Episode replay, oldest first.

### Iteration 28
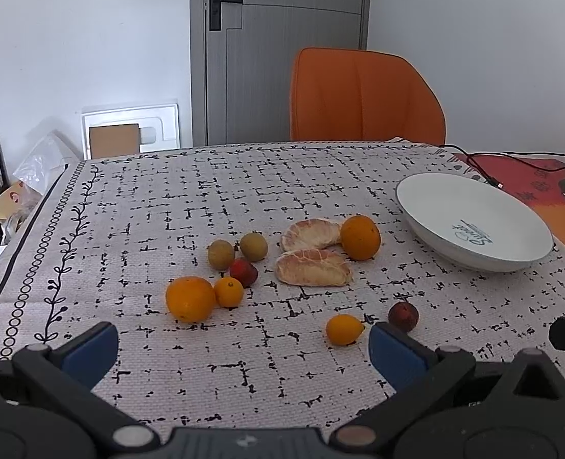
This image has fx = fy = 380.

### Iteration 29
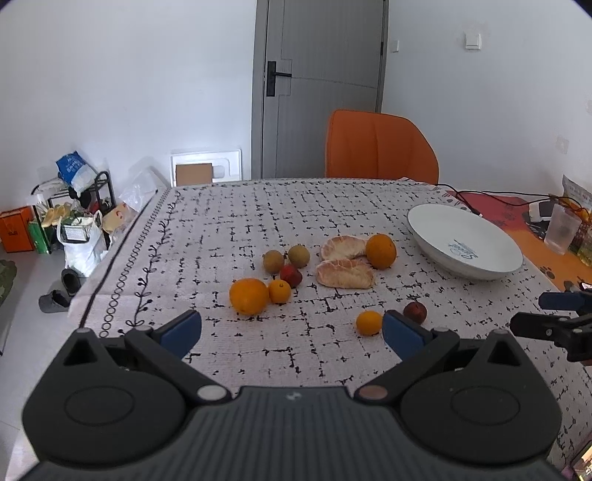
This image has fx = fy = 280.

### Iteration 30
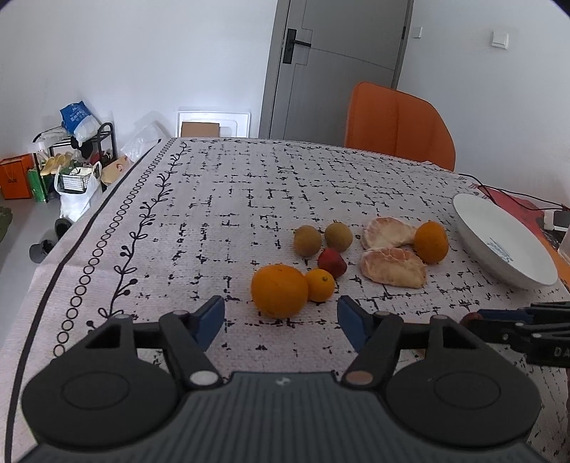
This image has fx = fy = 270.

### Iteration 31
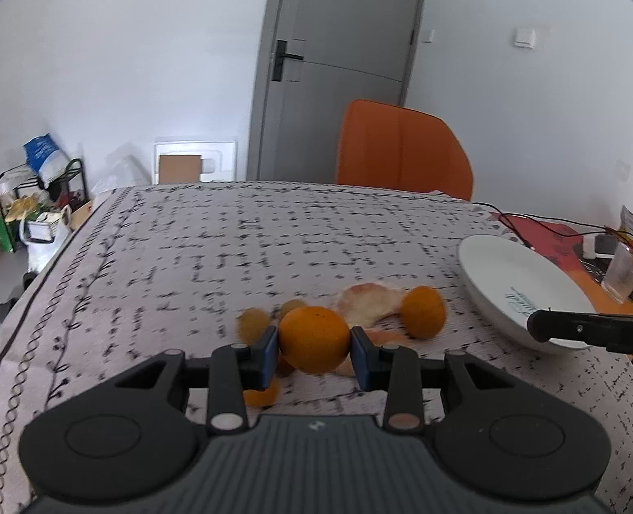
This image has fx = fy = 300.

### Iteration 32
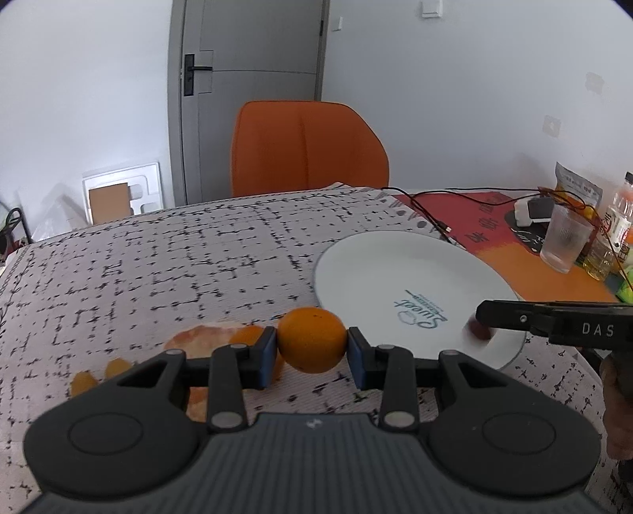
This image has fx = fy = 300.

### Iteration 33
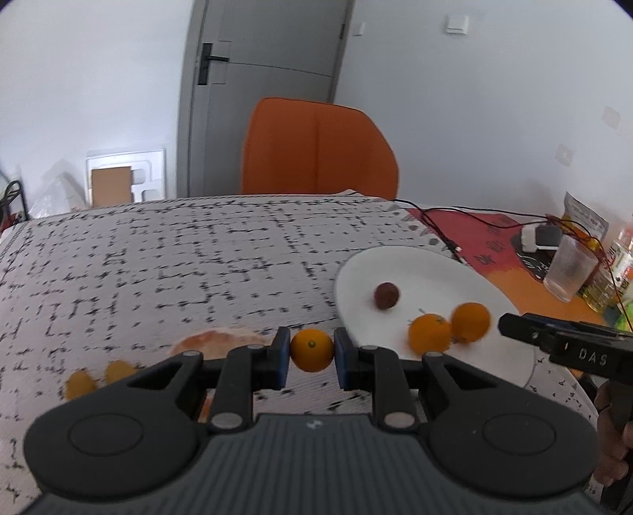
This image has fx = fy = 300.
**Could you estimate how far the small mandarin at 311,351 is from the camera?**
roughly 12.7 centimeters

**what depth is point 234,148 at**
roughly 148.2 centimeters

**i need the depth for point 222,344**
roughly 19.5 centimeters

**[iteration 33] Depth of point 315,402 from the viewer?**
roughly 18.7 centimeters

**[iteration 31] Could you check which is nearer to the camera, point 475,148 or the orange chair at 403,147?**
the orange chair at 403,147

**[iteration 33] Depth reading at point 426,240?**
roughly 42.7 centimeters

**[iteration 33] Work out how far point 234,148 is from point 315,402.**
roughly 154.7 centimeters

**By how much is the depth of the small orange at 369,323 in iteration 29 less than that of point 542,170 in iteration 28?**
47.3 centimeters

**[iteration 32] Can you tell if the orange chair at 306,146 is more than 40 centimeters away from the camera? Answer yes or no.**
yes

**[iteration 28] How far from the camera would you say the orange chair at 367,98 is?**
roughly 93.9 centimeters

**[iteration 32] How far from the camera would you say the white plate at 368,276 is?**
roughly 29.3 centimeters

